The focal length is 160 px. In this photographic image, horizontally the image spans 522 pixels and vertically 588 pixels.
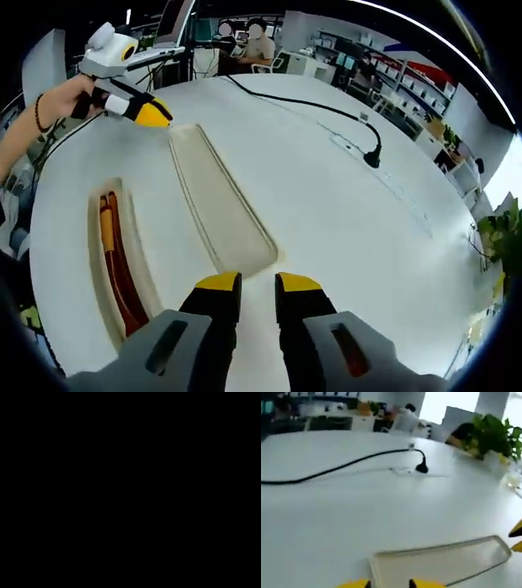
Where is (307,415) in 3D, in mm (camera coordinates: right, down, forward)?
(-1513, -1435, 2301)

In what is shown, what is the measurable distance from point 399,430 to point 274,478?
2511mm

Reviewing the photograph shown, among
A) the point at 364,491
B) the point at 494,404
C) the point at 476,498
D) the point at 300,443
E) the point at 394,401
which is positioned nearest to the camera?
the point at 364,491

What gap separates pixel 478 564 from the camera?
170mm

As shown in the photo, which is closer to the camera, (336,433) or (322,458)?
(322,458)

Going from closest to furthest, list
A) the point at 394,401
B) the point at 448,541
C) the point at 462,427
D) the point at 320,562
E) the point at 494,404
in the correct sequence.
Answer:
the point at 320,562 < the point at 448,541 < the point at 462,427 < the point at 494,404 < the point at 394,401

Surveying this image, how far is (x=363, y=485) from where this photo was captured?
291 millimetres

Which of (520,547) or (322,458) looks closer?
(520,547)

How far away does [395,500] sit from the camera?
0.880ft

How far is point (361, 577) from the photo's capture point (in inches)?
5.16

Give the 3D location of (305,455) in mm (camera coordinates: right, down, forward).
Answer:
(-240, -104, 381)

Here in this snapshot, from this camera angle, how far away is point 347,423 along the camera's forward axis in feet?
8.941

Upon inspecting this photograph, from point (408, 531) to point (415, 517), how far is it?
0.035 meters

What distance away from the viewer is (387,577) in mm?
136

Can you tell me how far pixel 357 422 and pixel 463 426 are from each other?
5.878 feet

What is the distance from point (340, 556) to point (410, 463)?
375mm

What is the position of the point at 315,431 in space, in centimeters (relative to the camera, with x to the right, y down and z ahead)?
(-40.0, -32.5, 71.0)

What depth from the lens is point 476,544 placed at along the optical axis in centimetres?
20.5

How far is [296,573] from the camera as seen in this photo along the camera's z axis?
0.372ft

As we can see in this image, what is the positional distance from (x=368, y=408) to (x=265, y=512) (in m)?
2.720

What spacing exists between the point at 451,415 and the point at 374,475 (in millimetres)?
2886

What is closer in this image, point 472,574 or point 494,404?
point 472,574

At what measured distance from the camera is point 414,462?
1.607 feet
